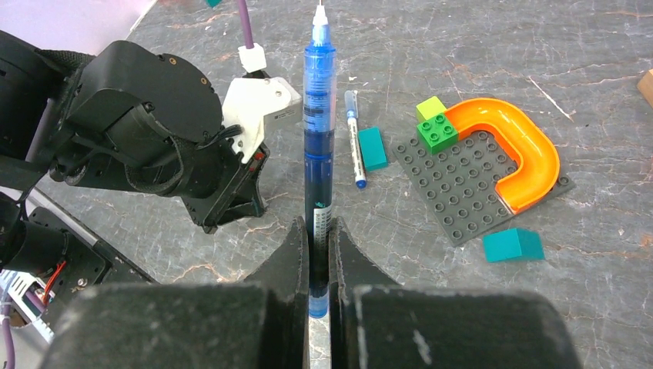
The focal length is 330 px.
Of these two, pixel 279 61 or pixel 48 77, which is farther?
pixel 279 61

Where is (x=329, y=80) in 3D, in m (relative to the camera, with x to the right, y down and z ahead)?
(0.001, -0.030, 0.096)

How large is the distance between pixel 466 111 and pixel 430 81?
78 mm

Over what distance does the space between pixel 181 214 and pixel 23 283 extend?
260mm

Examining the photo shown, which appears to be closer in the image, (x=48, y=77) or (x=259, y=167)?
(x=48, y=77)

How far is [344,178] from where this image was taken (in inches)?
15.32

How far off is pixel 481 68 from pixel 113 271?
0.53 m

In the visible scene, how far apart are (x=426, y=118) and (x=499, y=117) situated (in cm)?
7.1

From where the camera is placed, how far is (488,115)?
0.34m

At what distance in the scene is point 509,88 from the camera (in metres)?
0.38

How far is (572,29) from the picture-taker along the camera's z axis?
0.38 meters

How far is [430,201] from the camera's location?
0.34 metres

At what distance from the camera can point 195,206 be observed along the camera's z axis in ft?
1.01

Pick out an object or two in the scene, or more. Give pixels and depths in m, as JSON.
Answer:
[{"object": "grey studded baseplate", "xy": [455, 193], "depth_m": 0.336}, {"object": "green brick", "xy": [433, 127], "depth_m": 0.351}, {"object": "orange arch", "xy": [524, 154], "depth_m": 0.317}, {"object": "blue pen", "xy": [317, 115], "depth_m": 0.101}]

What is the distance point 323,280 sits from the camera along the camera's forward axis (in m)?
0.08

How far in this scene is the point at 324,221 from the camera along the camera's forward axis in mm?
119

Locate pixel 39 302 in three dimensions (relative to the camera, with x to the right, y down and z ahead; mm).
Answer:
(-386, 158, 446)

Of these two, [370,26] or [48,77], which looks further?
[370,26]
